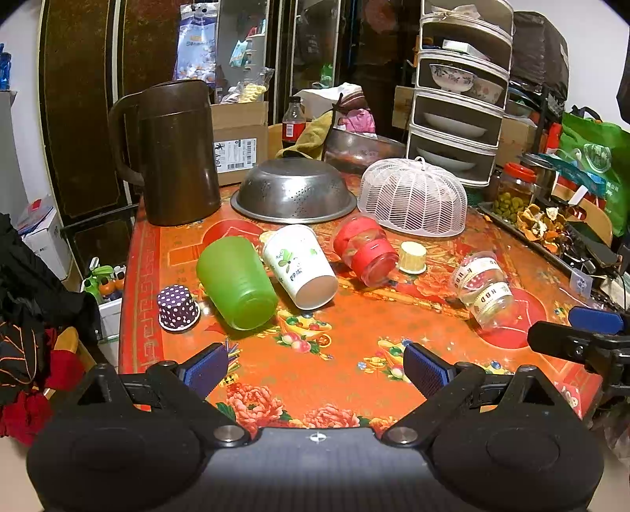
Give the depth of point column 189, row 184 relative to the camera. Approximately 46.8 cm.
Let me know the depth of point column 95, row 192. Somewhere near 85.1 cm.
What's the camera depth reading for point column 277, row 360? Point column 277, row 360 sits about 27.5 cm away.
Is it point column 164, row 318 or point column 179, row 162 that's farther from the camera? Point column 179, row 162 is further.
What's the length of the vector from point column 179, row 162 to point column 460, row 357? Approximately 50.8 cm.
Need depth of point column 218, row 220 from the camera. 50.6 cm.
